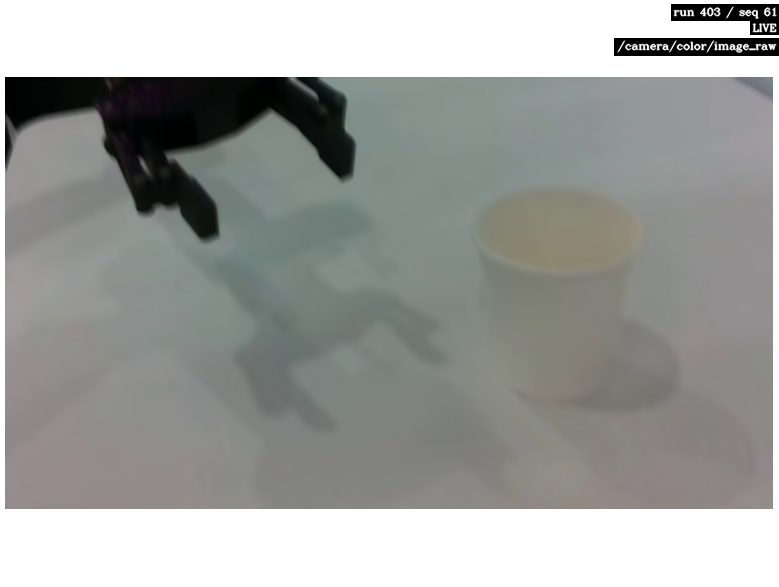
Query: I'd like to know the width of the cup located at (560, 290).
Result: Probably around 6.2cm.
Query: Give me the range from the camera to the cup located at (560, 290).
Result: About 33.6cm from the camera.
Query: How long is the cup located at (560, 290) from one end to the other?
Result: Probably 9.9cm.
